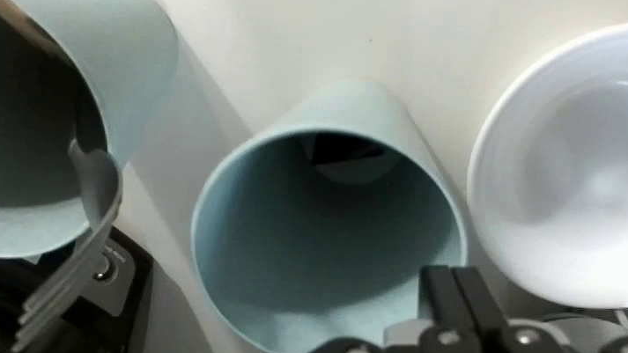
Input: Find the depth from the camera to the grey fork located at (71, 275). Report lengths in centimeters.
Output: Roughly 17.0 cm.
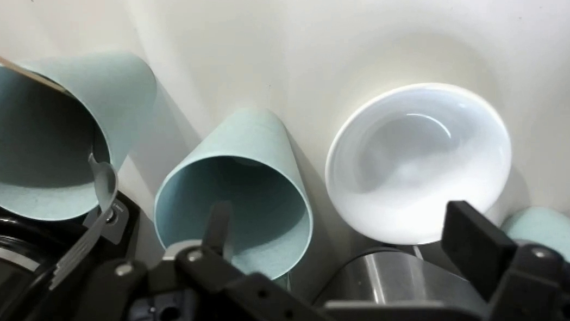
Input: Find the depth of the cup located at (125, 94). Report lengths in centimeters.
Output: Roughly 23.9 cm.
